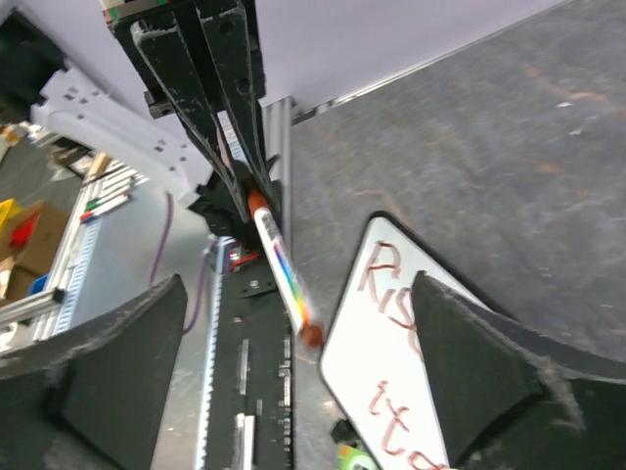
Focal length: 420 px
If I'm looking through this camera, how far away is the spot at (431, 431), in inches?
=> ~12.8 in.
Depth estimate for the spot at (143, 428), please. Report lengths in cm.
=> ~10.8 cm.
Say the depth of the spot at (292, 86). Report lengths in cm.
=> ~79.0 cm.
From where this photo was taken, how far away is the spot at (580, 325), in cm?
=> ~38.8 cm.
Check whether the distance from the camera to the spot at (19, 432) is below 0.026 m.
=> No.
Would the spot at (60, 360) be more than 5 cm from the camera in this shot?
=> Yes.
